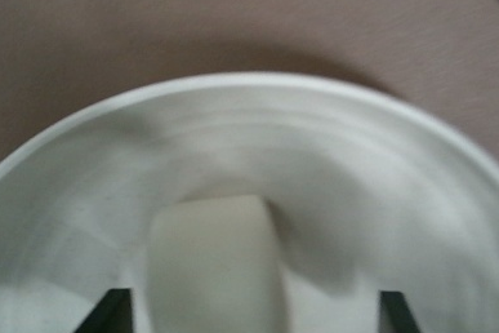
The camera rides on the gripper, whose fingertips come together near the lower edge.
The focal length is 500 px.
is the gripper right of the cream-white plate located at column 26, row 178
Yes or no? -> yes
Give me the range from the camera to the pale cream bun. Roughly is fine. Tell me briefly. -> Depth: 139 mm.
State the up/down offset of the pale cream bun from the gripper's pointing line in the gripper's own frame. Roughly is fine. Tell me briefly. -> 19 mm up in the wrist view.
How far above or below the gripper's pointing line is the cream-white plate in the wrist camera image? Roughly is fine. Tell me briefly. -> 52 mm up in the wrist view.
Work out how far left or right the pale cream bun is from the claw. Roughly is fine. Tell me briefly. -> 8 mm left, more or less.
